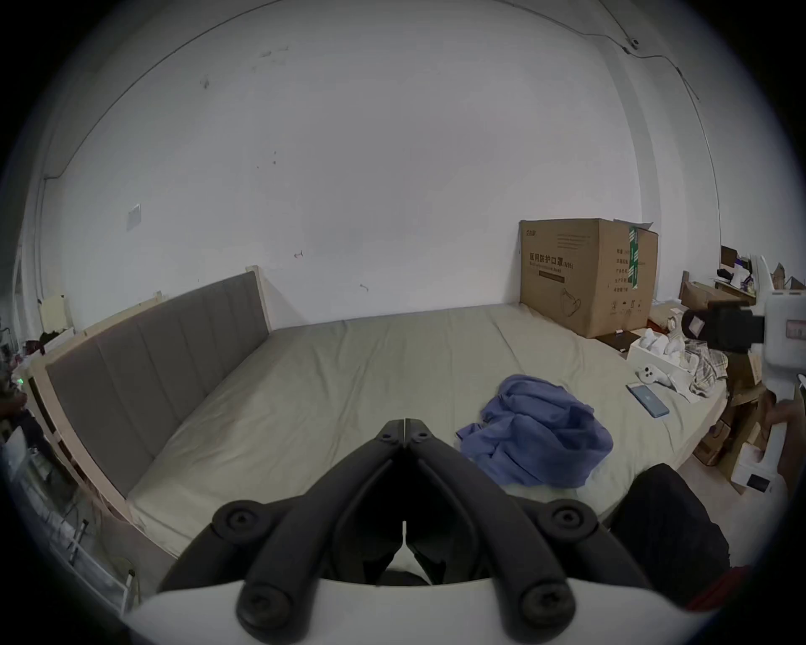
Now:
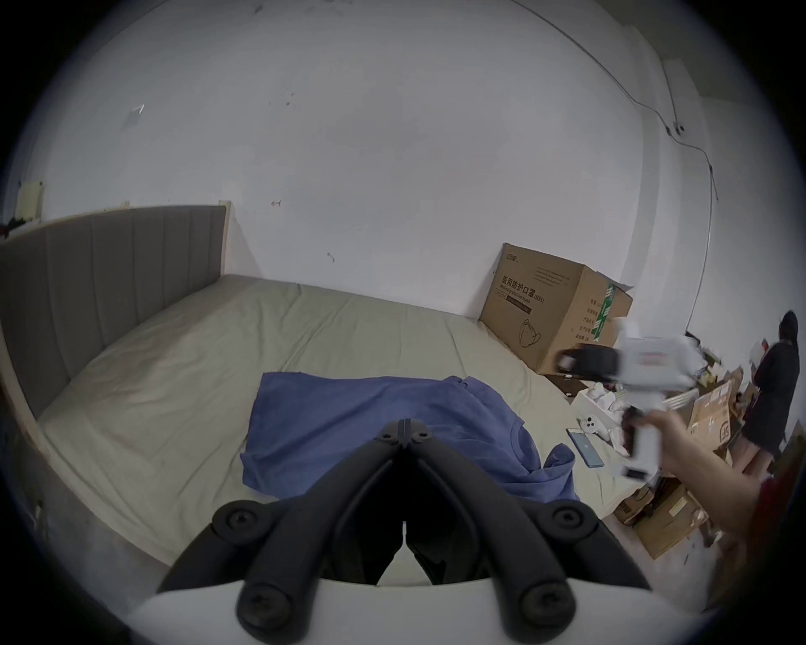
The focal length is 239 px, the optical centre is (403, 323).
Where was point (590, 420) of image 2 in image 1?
[647, 370]
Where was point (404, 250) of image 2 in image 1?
[429, 259]
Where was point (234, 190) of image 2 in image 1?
[254, 253]
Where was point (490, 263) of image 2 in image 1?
[513, 244]
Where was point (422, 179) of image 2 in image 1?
[421, 188]
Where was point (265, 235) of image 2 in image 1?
[298, 286]
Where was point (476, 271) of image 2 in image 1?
[502, 257]
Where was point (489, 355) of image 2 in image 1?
[537, 334]
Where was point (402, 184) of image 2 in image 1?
[405, 200]
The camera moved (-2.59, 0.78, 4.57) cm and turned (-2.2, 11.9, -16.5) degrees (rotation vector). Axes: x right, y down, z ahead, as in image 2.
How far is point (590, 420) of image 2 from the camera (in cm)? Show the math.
Match in image 1: (647, 370)
Lens distortion: too large to triangulate
Depth by eye ~ 59.1 cm
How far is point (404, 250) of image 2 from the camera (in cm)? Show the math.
Match in image 1: (429, 259)
Lens distortion: small
Corrected for the turn = (429, 259) rotated by (2.2, -11.9, 16.5) degrees = (398, 253)
Shift in x = 398 - 404 = -6 px, too small to triangulate
Depth by eye ~ 118.9 cm
